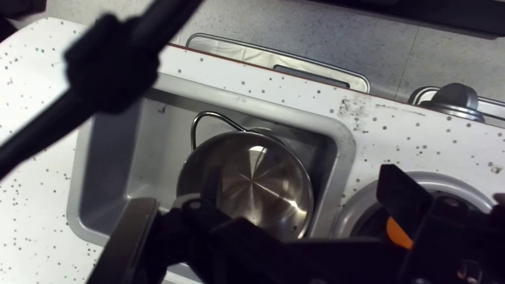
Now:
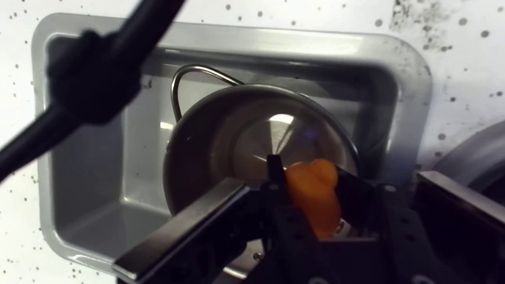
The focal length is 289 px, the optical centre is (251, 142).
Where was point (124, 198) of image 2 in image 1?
[127, 195]
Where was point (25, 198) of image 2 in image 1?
[54, 190]
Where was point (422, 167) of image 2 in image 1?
[346, 196]
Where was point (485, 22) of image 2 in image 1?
[385, 122]
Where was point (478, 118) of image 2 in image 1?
[378, 172]
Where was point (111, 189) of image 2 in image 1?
[119, 187]
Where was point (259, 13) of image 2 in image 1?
[263, 91]
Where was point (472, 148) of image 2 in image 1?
[372, 189]
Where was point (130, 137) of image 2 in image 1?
[139, 148]
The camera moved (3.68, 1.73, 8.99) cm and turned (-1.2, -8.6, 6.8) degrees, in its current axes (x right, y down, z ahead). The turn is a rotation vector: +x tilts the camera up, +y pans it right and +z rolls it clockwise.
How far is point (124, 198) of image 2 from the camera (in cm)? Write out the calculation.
Match in image 1: (127, 195)
Lens distortion: small
With the camera's turn undone = (127, 195) rotated by (1.2, 8.6, -6.8) degrees = (182, 197)
Parallax in x = 182 - 124 = 58 px
Pixels from centre = 182 - 251 = -69 px
Depth = (focal length · move right - pixels from centre · move ahead) / parallax = (289 · 3.68 - (-69) · 8.99) / 58 = (1063.52 - (-620.31)) / 58 = 1683.83 / 58 = 29.0 cm
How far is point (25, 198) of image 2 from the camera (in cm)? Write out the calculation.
Match in image 1: (54, 190)
Lens distortion: small
With the camera's turn undone = (54, 190) rotated by (1.2, 8.6, -6.8) degrees = (118, 199)
Parallax in x = 118 - 25 = 93 px
Pixels from centre = 118 - 251 = -133 px
Depth = (focal length · move right - pixels from centre · move ahead) / parallax = (289 · 3.68 - (-133) · 8.99) / 93 = (1063.52 - (-1195.67)) / 93 = 2259.19 / 93 = 24.3 cm
